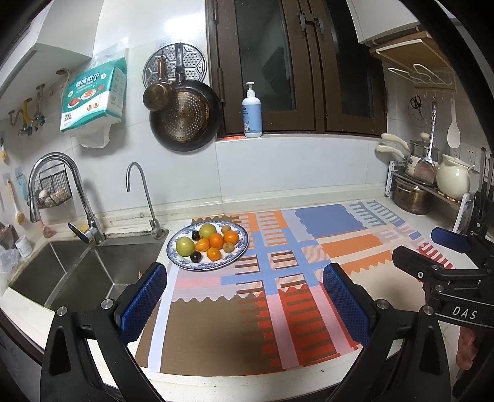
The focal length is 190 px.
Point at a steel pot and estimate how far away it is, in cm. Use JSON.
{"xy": [407, 191], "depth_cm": 51.8}
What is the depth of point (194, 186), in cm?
62.4
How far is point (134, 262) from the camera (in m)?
0.562
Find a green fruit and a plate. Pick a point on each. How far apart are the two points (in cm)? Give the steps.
Green fruit: at (186, 246), depth ≈ 44.4 cm
Plate: at (184, 263), depth ≈ 42.0 cm
Gap in the image plane ≈ 3.6 cm
Depth gap = 44.4 − 42.0 = 2.4 cm
Distance = √(gap in the image plane² + depth gap²) = √(3.6² + 2.4²) = 4.3 cm
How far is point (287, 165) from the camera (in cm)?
62.4
